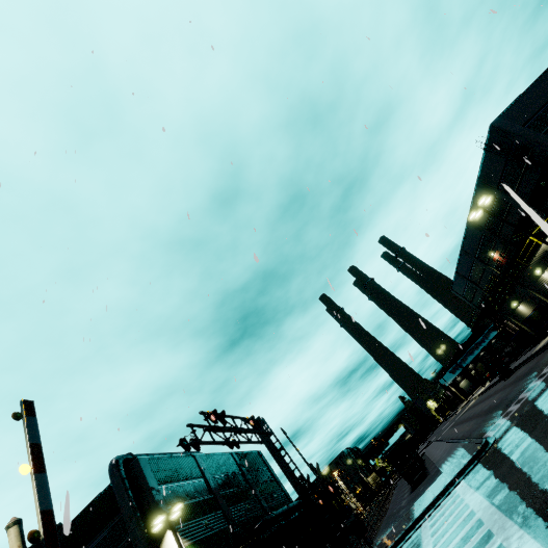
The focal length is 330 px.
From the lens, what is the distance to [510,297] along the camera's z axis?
33.7m

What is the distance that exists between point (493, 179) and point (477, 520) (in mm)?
35212

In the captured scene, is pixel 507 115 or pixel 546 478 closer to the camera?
pixel 546 478

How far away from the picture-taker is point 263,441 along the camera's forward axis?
824 inches

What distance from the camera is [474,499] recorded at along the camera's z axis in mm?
11434

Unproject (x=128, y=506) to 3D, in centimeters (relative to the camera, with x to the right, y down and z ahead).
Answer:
(-1016, 1637, 2448)

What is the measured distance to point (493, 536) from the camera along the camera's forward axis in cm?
782

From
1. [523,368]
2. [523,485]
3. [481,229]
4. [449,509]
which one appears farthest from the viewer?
[481,229]

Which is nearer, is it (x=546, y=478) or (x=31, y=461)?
(x=31, y=461)

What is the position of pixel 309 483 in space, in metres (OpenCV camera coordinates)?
(2.06, 11.76, 19.00)

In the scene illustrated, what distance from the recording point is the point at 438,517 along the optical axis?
45.7ft

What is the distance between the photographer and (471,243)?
46.5m

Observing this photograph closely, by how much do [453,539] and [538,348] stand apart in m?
29.1

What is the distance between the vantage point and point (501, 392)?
3138 cm

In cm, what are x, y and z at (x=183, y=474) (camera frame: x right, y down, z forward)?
(-791, 1776, 3048)

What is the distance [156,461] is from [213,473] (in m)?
7.93

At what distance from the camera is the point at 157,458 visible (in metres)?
29.3

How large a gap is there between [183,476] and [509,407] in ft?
87.1

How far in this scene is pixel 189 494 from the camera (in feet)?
96.2

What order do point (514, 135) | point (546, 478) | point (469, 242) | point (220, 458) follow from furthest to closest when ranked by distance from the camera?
point (469, 242), point (220, 458), point (514, 135), point (546, 478)

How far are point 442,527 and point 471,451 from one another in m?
6.91

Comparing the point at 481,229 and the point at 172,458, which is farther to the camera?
the point at 481,229

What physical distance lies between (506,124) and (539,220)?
37439 mm
